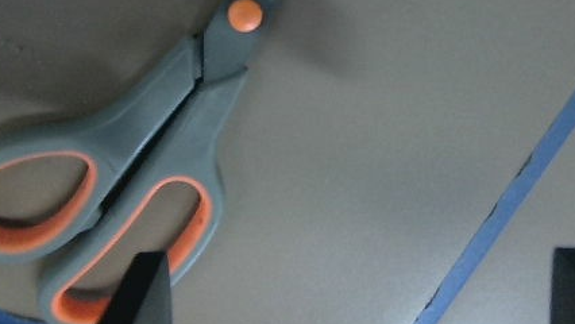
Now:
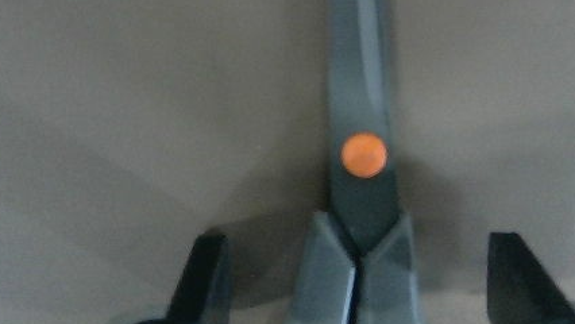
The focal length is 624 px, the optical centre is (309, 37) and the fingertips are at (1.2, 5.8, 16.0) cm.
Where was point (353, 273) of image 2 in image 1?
[189, 90]
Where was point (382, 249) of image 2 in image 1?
[219, 87]
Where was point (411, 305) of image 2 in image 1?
[214, 131]
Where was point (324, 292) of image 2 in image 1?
[163, 91]
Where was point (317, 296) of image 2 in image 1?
[157, 91]
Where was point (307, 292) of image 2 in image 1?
[152, 84]
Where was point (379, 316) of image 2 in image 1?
[191, 127]
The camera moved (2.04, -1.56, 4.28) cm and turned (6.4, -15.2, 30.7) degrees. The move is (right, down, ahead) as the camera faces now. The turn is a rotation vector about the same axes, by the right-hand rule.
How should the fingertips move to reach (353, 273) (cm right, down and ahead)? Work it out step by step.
Match in image 1: (189, 90)
Lens distortion: small
Corrected for the turn = (189, 90) rotated by (-6.4, 15.2, -30.7) degrees = (411, 169)
Disparity in y = 169 - 273 = -104 px
Pixels from centre = 169 - 37 = 132 px
Depth = (focal length * move down - pixels from centre * move ahead) / disparity = (624 * (-1.56) - 132 * 4.28) / (-104) = (-973.44 - 564.96) / (-104) = -1538.4 / (-104) = 14.8 cm
Right of the camera = (x - centre x) * depth / focal length = (353 - 309) * 14.8 / 624 = 1.0 cm
Down from the camera = (y - centre y) * depth / focal length = (273 - 37) * 14.8 / 624 = 5.6 cm
Offset = (right, down, depth) - fingertips = (1.0, 5.6, 14.8) - (1.2, 5.8, 16.0) = (-0.2, -0.2, -1.2) cm
Would the fingertips close on that exact spot? yes
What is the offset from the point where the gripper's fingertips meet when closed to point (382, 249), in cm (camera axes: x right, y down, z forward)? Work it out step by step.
Match in image 1: (219, 87)
Lens distortion: small
Corrected for the turn = (219, 87) rotated by (-6.4, 15.2, -30.7) degrees = (435, 151)
Disparity in y = 151 - 249 = -98 px
Pixels from centre = 151 - 37 = 114 px
Depth = (focal length * move down - pixels from centre * move ahead) / disparity = (624 * (-1.56) - 114 * 4.28) / (-98) = (-973.44 - 487.92) / (-98) = -1461.36 / (-98) = 14.9 cm
Right of the camera = (x - centre x) * depth / focal length = (382 - 309) * 14.9 / 624 = 1.7 cm
Down from the camera = (y - centre y) * depth / focal length = (249 - 37) * 14.9 / 624 = 5.1 cm
Offset = (right, down, depth) - fingertips = (1.7, 5.1, 14.9) - (1.2, 5.8, 16.0) = (0.5, -0.7, -1.1) cm
Would the fingertips close on that exact spot? yes
